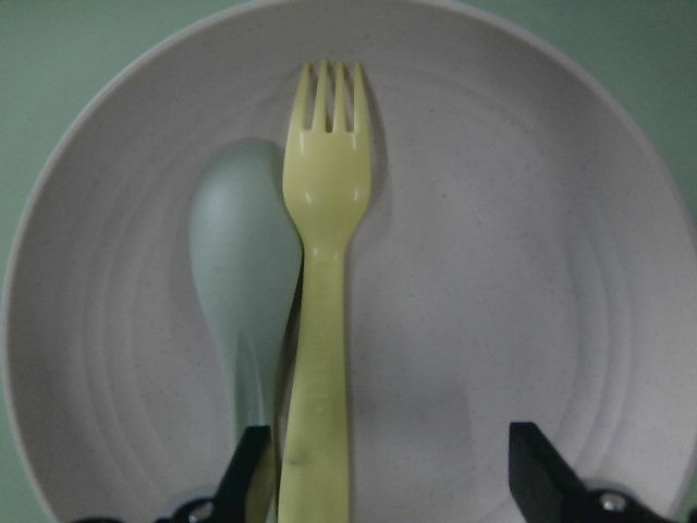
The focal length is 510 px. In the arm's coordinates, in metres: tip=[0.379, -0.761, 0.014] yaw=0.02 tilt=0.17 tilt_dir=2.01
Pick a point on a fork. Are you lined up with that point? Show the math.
Fork: at (328, 157)
Where the gripper would land: (388, 441)
Error right in the picture ≈ -0.016 m
Error up in the picture ≈ 0.089 m
Picture right, in the arm's axes = (cos(yaw), sin(yaw)) = (cos(0.02), sin(0.02)) = (1.000, 0.020)
Picture up, in the arm's axes = (-sin(yaw), cos(yaw)) = (-0.020, 1.000)
Move = error right · picture right + error up · picture up = -0.016 · (1.000, 0.020) + 0.089 · (-0.020, 1.000) = (-0.018, 0.089) m
Goal = tip + move = (0.379, -0.761) + (-0.018, 0.089) = (0.361, -0.672) m
Distance to move = √((-0.018)² + 0.089²) = 0.091 m
Lined up (within 0.02 m)? 0.091 ≥ 0.02, so no
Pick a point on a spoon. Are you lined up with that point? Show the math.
Spoon: at (245, 251)
Where the gripper would land: (388, 441)
Error right in the picture ≈ -0.044 m
Error up in the picture ≈ 0.062 m
Picture right, in the arm's axes = (cos(yaw), sin(yaw)) = (cos(0.02), sin(0.02)) = (1.000, 0.020)
Picture up, in the arm's axes = (-sin(yaw), cos(yaw)) = (-0.020, 1.000)
Move = error right · picture right + error up · picture up = -0.044 · (1.000, 0.020) + 0.062 · (-0.020, 1.000) = (-0.045, 0.061) m
Goal = tip + move = (0.379, -0.761) + (-0.045, 0.061) = (0.334, -0.700) m
Distance to move = √((-0.045)² + 0.061²) = 0.076 m
Lined up (within 0.02 m)? 0.076 ≥ 0.02, so no
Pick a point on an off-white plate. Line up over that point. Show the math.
Off-white plate: at (524, 267)
Where the gripper would land: (388, 441)
Error right in the picture ≈ 0.044 m
Error up in the picture ≈ 0.055 m
Picture right, in the arm's axes = (cos(yaw), sin(yaw)) = (cos(0.02), sin(0.02)) = (1.000, 0.020)
Picture up, in the arm's axes = (-sin(yaw), cos(yaw)) = (-0.020, 1.000)
Move = error right · picture right + error up · picture up = 0.044 · (1.000, 0.020) + 0.055 · (-0.020, 1.000) = (0.043, 0.056) m
Goal = tip + move = (0.379, -0.761) + (0.043, 0.056) = (0.422, -0.705) m
Distance to move = √(0.043² + 0.056²) = 0.071 m
Already lined up (within 0.02 m)? 0.071 ≥ 0.02, so no
